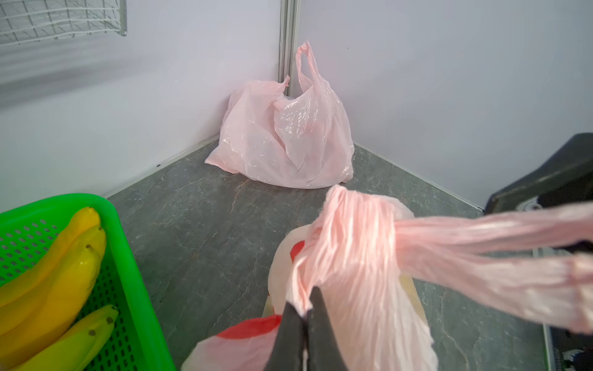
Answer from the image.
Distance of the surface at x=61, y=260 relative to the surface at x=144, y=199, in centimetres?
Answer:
approx 18.3 centimetres
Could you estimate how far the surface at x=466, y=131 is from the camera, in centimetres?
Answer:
Approximately 46.9 centimetres.
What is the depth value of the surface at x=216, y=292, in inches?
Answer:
Its depth is about 12.1 inches.
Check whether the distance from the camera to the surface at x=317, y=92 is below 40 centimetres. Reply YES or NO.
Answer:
NO
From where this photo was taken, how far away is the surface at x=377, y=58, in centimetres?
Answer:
I'd estimate 50.9 centimetres.
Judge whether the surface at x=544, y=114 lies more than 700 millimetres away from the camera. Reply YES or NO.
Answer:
NO
